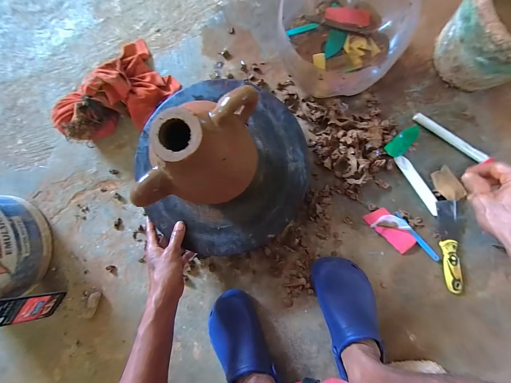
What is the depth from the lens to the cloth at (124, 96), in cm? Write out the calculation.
Opposite edges: (55, 128), (147, 45)
Real size parallel to the image plane ≈ 28.7 cm
Size in the image = √((147 - 55)² + (128 - 45)²) = 124 px
Focal length ≈ 210 px
Distance = focal length × real size / size in the image = 210 × 28.7 / 124 = 48.6 cm
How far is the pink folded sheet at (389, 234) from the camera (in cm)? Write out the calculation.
Opposite edges: (371, 211), (410, 250)
Real size parallel to the image plane ≈ 11.8 cm
Size in the image = √((410 - 371)² + (250 - 211)²) = 55 px
Distance = focal length × real size / size in the image = 210 × 11.8 / 55 = 45.1 cm
